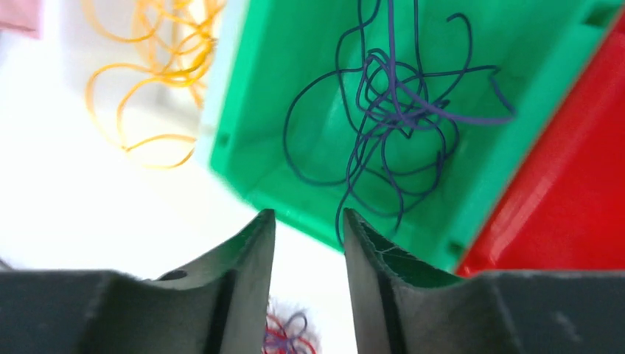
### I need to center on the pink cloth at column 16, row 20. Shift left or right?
left

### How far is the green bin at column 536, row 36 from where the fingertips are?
~11.5 cm

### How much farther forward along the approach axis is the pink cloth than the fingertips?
~16.3 cm

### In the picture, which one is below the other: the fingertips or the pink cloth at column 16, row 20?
the fingertips

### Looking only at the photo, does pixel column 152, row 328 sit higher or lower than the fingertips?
lower

